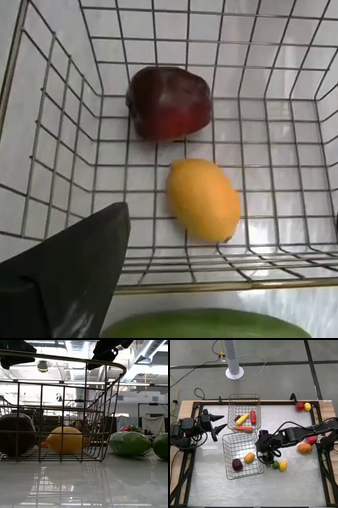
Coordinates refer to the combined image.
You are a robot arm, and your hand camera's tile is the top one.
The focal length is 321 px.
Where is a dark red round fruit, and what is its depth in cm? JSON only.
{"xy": [171, 101], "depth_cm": 27.4}
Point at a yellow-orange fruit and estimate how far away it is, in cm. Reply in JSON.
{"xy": [203, 197], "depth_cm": 25.9}
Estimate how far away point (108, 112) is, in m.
0.330
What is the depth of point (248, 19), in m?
0.399
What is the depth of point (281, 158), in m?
0.332
